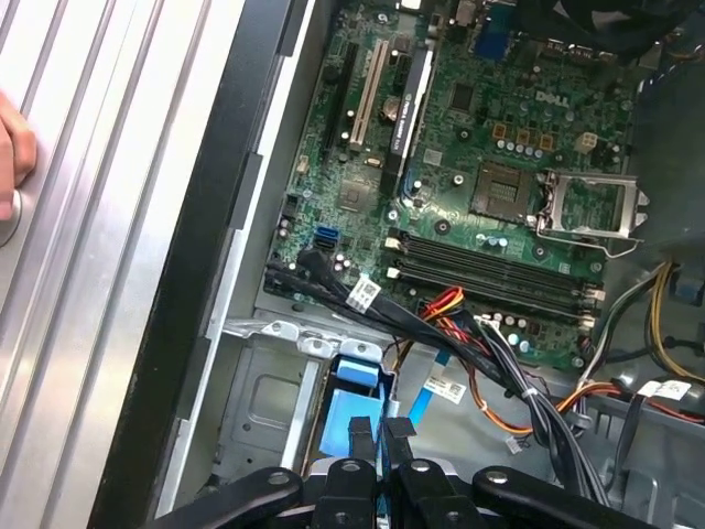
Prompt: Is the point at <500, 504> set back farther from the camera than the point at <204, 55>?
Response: no

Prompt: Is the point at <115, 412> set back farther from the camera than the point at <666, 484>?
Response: yes

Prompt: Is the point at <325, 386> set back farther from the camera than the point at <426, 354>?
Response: no

